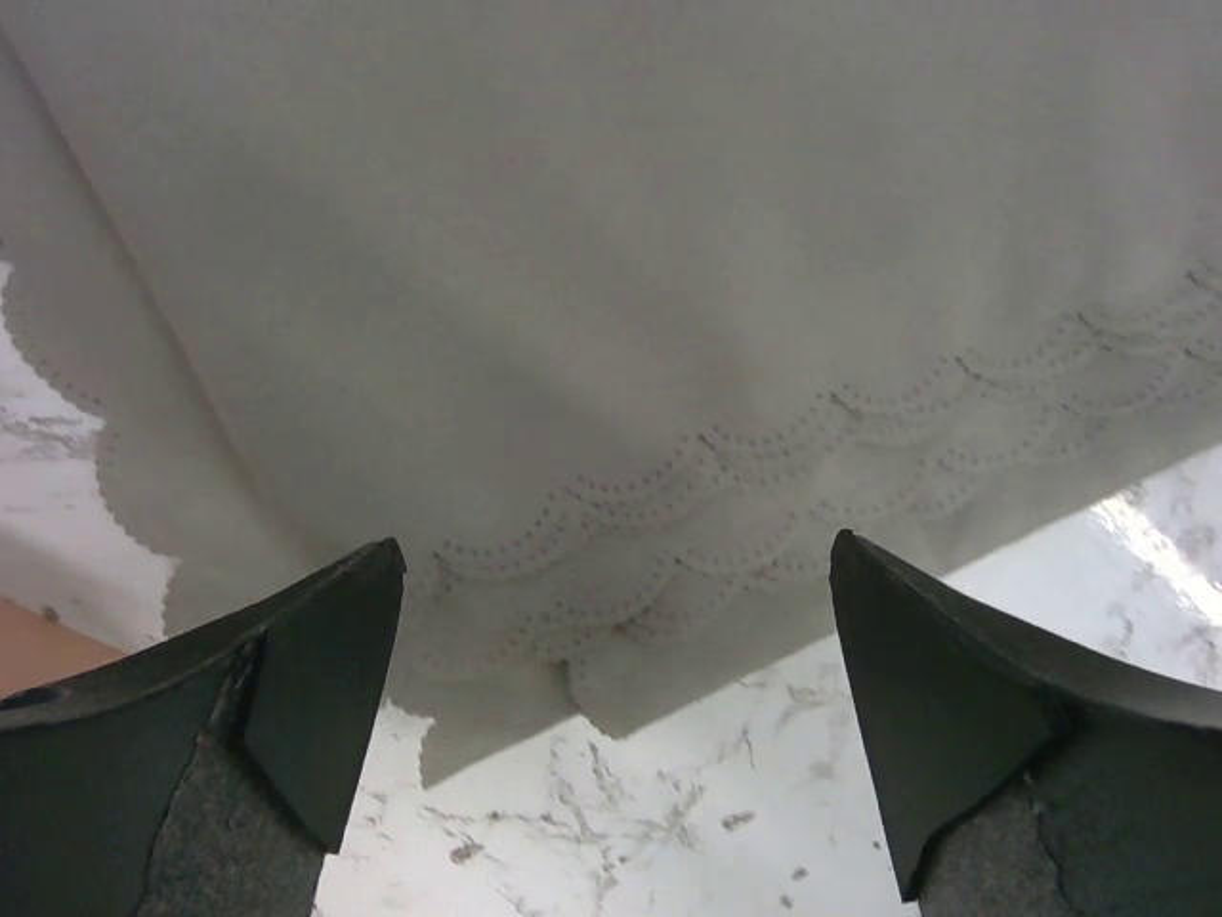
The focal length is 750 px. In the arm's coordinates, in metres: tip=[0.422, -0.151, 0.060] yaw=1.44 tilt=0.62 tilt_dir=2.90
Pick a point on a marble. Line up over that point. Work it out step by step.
Marble: at (732, 810)
Where the gripper would land: (602, 490)
Offset right in the picture ≈ 0.040 m
Offset up in the picture ≈ -0.113 m
Picture right, in the arm's axes = (cos(yaw), sin(yaw)) = (cos(1.44), sin(1.44)) = (0.130, 0.991)
Picture up, in the arm's axes = (-sin(yaw), cos(yaw)) = (-0.991, 0.130)
Move = offset right × picture right + offset up × picture up = 0.040 × (0.130, 0.991) + (-0.113) × (-0.991, 0.130) = (0.117, 0.025) m
Target = tip + move = (0.422, -0.151) + (0.117, 0.025) = (0.539, -0.126) m
Distance to move = √(0.117² + 0.025²) = 0.120 m
Lined up already (within 0.02 m)? 0.120 ≥ 0.02, so no
